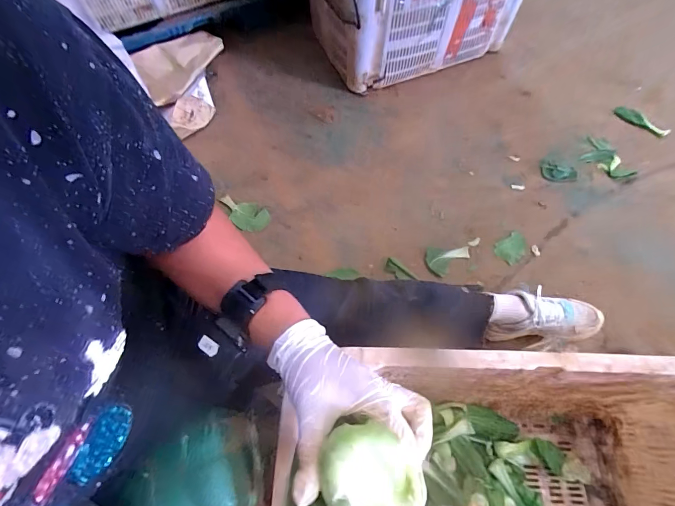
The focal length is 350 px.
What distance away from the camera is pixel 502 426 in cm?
69.2

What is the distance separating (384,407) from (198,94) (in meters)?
1.182

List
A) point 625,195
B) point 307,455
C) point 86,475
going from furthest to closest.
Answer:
point 625,195, point 86,475, point 307,455

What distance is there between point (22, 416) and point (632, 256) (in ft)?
3.803

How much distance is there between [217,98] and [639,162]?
1356 mm

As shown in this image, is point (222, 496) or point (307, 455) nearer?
point (307, 455)

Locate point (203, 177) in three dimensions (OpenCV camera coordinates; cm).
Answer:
(-13.0, -7.3, 33.9)

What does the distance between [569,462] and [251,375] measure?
647 millimetres

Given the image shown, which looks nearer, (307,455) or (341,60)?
(307,455)

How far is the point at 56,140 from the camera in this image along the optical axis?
171 millimetres

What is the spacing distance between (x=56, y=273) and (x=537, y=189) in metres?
1.099

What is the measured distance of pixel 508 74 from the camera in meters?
1.201

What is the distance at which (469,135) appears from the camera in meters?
1.142

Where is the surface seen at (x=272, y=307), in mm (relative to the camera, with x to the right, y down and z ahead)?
(-59, 50, 317)

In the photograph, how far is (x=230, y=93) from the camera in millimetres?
1256

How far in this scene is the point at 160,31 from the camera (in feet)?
3.736

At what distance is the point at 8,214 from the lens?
0.164m

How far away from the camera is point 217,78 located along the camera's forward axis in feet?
4.071

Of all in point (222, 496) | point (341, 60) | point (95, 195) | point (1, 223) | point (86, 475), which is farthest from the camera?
point (341, 60)

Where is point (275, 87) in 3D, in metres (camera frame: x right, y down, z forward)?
(-0.226, -0.605, 1.280)

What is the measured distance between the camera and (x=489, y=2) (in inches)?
41.12

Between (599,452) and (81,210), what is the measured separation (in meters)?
0.935

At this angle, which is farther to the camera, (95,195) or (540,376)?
(540,376)
